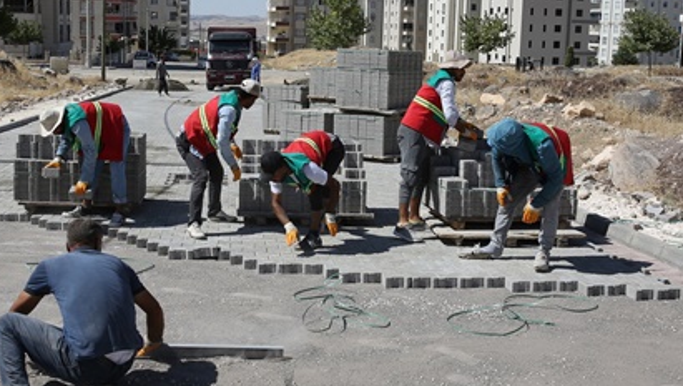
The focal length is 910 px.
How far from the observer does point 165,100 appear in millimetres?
33877

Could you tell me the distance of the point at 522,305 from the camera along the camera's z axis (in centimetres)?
808

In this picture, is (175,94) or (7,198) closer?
(7,198)

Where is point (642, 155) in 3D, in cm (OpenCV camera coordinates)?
(468, -58, 1462)

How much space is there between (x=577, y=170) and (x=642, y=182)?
2132 mm

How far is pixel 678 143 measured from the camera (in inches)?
602

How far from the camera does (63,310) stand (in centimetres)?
533

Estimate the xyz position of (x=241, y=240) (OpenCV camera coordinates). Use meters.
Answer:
(-1.08, 0.51, 9.83)

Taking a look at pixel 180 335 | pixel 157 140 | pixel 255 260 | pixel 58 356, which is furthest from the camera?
pixel 157 140

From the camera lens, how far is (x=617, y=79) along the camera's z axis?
41293mm

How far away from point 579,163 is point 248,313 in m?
10.9

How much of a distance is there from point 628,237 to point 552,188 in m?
2.46

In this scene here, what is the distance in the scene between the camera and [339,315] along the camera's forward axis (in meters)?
7.58

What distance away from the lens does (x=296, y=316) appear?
753 centimetres

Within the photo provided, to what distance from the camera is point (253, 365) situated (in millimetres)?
6349

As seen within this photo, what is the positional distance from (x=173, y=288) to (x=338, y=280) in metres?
1.55

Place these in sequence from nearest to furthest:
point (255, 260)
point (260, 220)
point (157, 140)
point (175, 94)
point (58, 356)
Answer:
point (58, 356), point (255, 260), point (260, 220), point (157, 140), point (175, 94)

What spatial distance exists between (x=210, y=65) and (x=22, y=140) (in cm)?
3055

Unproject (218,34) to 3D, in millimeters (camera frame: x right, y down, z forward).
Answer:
(-5473, -7055, 40505)

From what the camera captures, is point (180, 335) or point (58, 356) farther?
point (180, 335)

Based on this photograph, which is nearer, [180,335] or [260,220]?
[180,335]

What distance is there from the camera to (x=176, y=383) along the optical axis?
5.94m

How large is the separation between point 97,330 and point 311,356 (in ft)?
6.05
